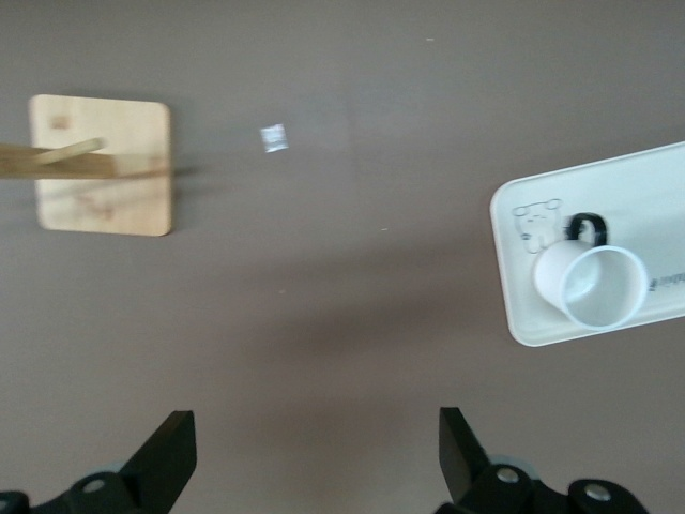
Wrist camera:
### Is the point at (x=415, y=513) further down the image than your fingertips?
Yes.

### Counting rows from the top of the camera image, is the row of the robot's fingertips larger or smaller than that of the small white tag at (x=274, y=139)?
The row number is larger for the robot's fingertips.

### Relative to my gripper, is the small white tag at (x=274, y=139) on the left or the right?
Relative to the gripper, the small white tag at (x=274, y=139) is on the left.

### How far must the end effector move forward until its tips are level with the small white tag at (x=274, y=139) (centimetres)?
For the fingertips to be even with the small white tag at (x=274, y=139), the arm must advance 35.6 cm.

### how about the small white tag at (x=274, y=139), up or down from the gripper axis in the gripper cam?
As shown by the wrist cam, the gripper reaches the small white tag at (x=274, y=139) in aim by moving up.

